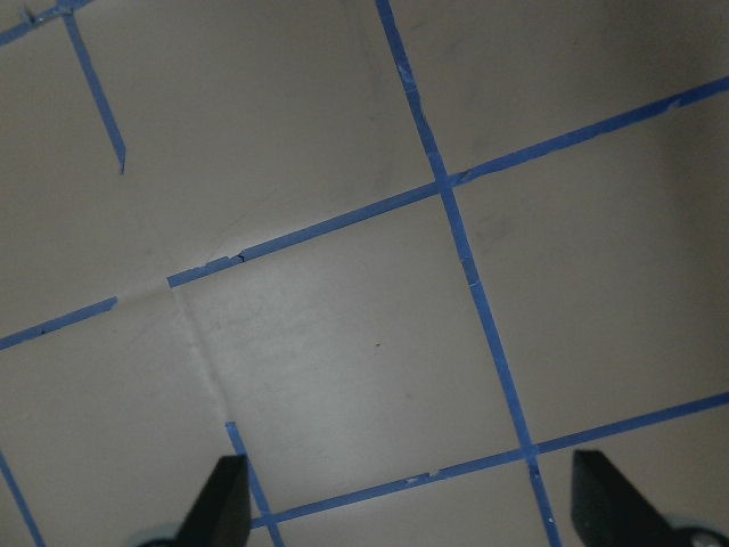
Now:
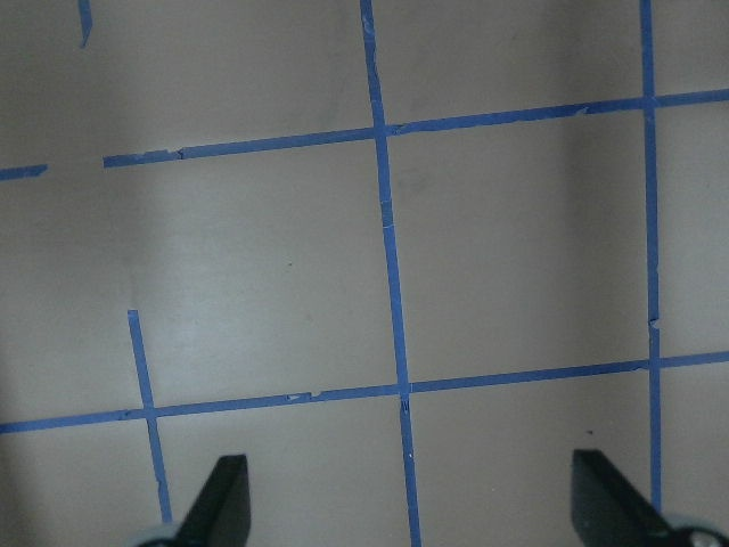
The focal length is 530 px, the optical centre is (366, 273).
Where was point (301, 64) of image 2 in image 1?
[343, 134]
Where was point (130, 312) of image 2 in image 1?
[228, 425]
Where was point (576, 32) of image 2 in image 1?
[648, 17]
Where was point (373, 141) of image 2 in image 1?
[438, 197]
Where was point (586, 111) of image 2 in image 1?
[678, 103]
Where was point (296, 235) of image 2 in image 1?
[377, 313]
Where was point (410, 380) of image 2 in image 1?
[534, 441]
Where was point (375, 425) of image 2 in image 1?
[506, 495]
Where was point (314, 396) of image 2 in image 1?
[433, 475]
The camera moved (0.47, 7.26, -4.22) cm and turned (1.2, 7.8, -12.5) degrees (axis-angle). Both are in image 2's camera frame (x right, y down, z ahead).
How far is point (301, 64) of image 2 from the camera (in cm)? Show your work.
In image 1: (343, 134)
Lens distortion: small
Corrected for the turn = (343, 134) rotated by (-1.2, -7.8, 12.5) degrees = (301, 135)
Parallax in y = 135 - 64 = 71 px
Pixels from centre = 135 - 273 = -138 px
Depth = (focal length * move down - pixels from centre * move ahead) / parallax = (530 * 7.26 - (-138) * (-4.22)) / 71 = (3847.8 - 582.36) / 71 = 3265.44 / 71 = 46.0 cm
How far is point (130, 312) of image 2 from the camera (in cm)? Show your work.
In image 1: (228, 425)
Lens distortion: small
Corrected for the turn = (228, 425) rotated by (-1.2, -7.8, 12.5) degrees = (114, 401)
Parallax in y = 401 - 312 = 89 px
Pixels from centre = 401 - 273 = 128 px
Depth = (focal length * move down - pixels from centre * move ahead) / parallax = (530 * 7.26 - 128 * (-4.22)) / 89 = (3847.8 - (-540.16)) / 89 = 4387.96 / 89 = 49.3 cm
